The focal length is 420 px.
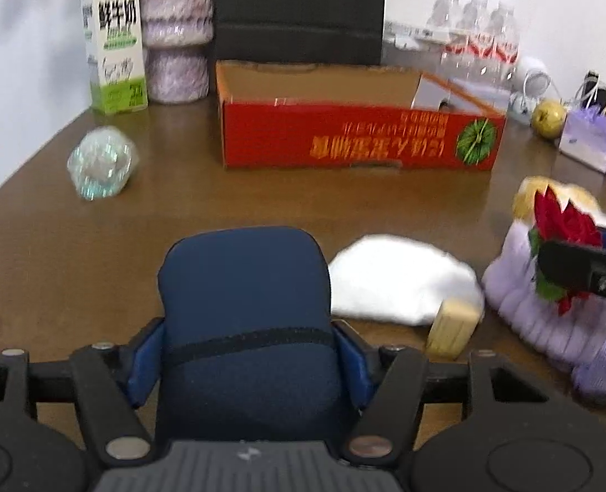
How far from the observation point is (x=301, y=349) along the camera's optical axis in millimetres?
125

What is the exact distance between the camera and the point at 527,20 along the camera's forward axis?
0.664 meters

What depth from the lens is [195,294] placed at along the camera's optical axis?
0.460ft

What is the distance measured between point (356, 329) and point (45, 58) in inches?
30.08

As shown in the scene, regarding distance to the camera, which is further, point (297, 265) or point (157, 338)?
point (297, 265)

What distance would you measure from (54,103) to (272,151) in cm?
56.6

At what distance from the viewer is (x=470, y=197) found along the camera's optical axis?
40.1 centimetres

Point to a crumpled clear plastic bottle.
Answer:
(101,164)

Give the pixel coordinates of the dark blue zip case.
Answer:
[247, 300]

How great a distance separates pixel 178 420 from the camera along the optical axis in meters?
0.114

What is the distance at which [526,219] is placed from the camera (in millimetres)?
292

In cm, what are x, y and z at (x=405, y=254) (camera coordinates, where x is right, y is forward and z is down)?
(7.0, 27.9, 0.6)

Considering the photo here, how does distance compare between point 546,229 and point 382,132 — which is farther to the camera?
point 382,132

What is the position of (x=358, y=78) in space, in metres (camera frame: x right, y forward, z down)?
(0.089, 0.595, -0.254)

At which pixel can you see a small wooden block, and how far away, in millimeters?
(453, 320), 212 millimeters

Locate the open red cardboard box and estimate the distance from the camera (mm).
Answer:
[358, 139], 412 mm

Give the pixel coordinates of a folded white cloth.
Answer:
(403, 283)

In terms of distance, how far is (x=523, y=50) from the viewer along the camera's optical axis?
0.702m

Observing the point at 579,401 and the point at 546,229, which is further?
the point at 579,401

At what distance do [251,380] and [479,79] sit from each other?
0.748m

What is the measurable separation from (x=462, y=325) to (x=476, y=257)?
119 millimetres

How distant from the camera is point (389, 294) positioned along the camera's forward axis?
249mm

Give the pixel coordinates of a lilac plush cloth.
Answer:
[553,316]
